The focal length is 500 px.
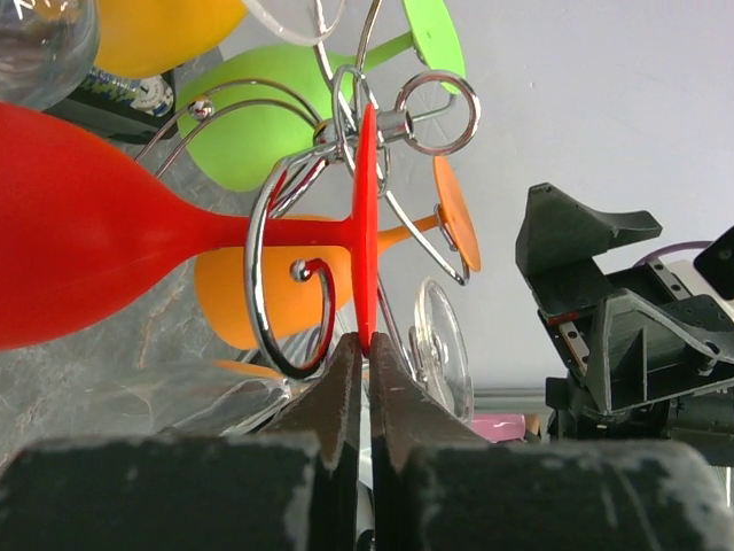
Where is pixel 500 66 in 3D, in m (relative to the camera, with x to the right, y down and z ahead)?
(0.159, -0.249, 0.586)

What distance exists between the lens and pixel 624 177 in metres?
0.604

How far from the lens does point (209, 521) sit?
3.0 centimetres

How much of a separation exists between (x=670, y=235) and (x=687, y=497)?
2.290ft

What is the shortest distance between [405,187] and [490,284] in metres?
0.193

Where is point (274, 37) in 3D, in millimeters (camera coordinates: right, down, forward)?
(-121, -312, 649)

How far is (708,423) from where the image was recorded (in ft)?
1.143

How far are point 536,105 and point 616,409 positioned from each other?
1.422 ft

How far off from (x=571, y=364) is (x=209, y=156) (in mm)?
266

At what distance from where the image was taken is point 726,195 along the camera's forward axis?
0.576 m

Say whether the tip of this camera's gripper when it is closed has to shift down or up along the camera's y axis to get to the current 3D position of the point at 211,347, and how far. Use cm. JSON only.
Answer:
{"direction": "down", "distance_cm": 6.3}

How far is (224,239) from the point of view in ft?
0.471

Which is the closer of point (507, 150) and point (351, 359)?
point (351, 359)

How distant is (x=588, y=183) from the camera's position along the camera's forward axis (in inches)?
24.41

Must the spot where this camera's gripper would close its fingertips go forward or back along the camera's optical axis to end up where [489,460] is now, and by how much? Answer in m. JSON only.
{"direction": "back", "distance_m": 0.116}

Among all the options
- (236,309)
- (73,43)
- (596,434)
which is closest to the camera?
(73,43)

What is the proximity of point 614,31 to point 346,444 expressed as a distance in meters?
0.610

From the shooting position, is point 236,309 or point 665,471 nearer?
point 665,471

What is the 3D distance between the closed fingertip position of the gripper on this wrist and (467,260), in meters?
0.149

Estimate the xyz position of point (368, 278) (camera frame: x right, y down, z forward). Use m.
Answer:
(0.000, 0.001, 0.131)

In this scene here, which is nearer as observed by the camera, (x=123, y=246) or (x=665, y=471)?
(x=665, y=471)

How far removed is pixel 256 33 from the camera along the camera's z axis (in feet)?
2.138

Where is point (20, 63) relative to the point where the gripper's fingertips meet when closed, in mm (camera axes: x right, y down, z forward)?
(-112, -87, 10)

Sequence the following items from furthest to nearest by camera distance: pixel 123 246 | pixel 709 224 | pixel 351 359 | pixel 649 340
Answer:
pixel 709 224, pixel 649 340, pixel 123 246, pixel 351 359

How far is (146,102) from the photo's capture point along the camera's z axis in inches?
17.47

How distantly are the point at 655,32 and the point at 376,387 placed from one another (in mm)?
595

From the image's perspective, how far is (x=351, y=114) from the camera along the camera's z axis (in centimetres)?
20.5
